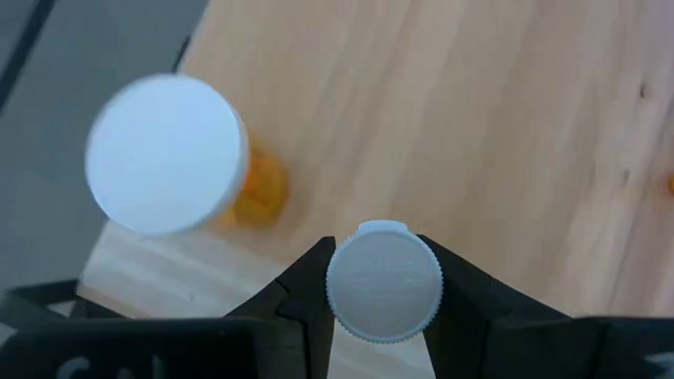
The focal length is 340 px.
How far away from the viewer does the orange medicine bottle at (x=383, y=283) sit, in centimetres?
7.5cm
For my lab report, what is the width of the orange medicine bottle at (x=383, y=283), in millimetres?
26mm
